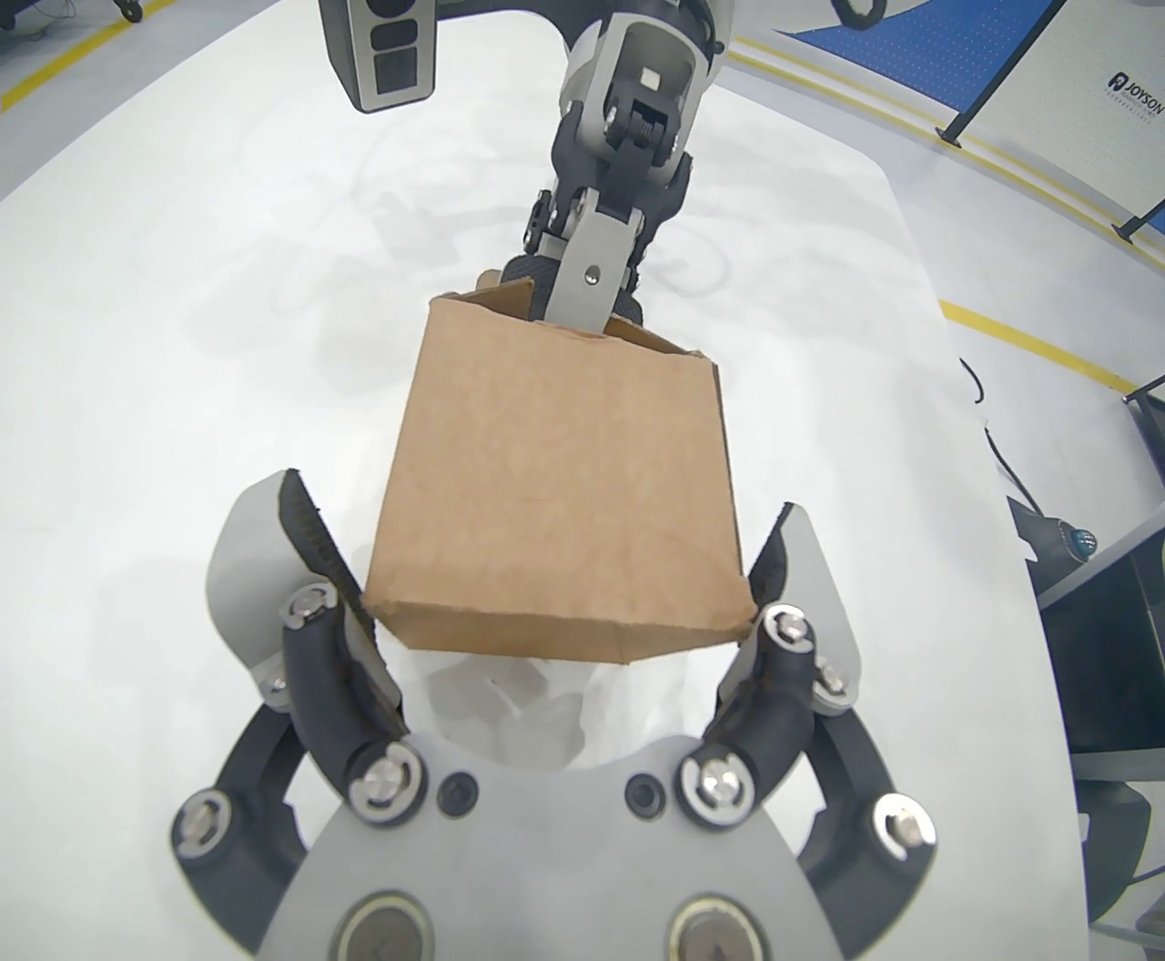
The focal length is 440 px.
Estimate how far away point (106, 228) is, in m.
0.193
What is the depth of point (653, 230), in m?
0.153
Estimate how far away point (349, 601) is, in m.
0.086
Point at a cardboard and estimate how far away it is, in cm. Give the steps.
Location: (556, 511)
Endpoints: (394, 458), (730, 486)
Size in pixels = √((730 − 394)² + (486 − 458)²) = 337 px
Actual size ≈ 8.0 cm
Depth = focal length × actual size / size in pixels = 440 × 8.0 / 337 = 10.4 cm
